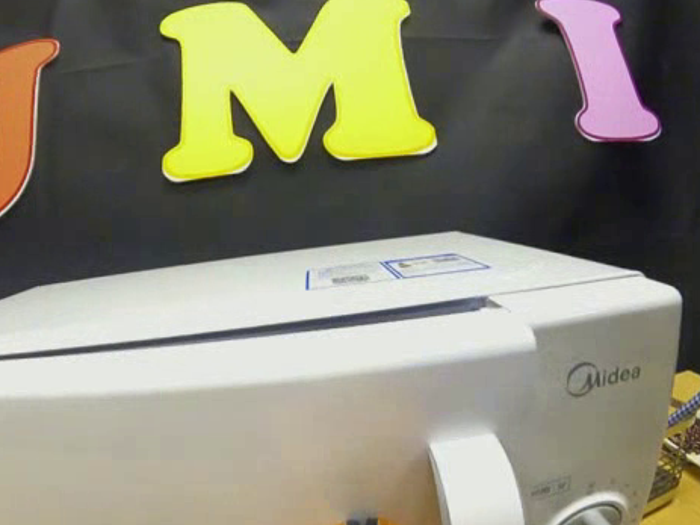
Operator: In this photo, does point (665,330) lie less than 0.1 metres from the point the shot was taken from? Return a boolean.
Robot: false
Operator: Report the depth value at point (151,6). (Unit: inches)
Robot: ~21.3 inches
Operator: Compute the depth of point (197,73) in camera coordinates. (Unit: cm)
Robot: ~56.0 centimetres
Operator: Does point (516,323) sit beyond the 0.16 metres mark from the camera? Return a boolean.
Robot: false
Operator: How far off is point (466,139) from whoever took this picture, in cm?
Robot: ~61.2 centimetres
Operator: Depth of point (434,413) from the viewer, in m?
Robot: ~0.125 metres
